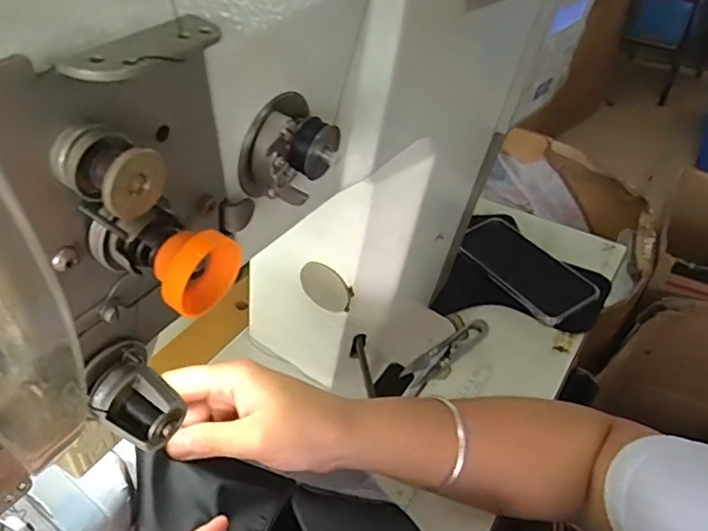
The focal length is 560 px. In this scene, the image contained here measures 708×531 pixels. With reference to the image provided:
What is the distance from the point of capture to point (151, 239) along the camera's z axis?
144mm

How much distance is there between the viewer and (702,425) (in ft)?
3.60

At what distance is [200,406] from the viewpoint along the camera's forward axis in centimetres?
34.3

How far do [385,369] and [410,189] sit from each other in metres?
0.26

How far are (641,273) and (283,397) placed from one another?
0.78m

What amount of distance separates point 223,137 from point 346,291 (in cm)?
26.9

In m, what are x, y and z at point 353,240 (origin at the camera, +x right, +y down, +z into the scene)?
(-0.002, -0.018, 0.396)

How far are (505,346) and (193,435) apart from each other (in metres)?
0.37

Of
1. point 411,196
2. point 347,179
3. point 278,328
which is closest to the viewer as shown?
point 347,179

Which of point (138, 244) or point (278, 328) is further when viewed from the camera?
point (278, 328)

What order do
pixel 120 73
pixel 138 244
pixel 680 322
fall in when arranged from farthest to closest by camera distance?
pixel 680 322 > pixel 138 244 > pixel 120 73

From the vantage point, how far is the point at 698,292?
3.169ft

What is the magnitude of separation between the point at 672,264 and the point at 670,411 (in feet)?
1.08

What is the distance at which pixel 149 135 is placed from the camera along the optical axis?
14.4cm

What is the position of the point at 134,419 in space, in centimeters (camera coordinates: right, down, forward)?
(-6.7, 4.7, 16.7)

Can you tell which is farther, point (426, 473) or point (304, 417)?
point (426, 473)

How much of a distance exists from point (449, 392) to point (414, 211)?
0.24 meters

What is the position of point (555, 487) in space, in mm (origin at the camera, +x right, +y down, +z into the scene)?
(142, 157, 403)

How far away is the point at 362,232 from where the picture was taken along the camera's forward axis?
0.39m

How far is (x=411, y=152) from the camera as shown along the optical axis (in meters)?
0.33

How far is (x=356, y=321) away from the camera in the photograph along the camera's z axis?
46.0 cm

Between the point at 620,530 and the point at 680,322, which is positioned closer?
the point at 620,530

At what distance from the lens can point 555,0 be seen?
15.08 inches
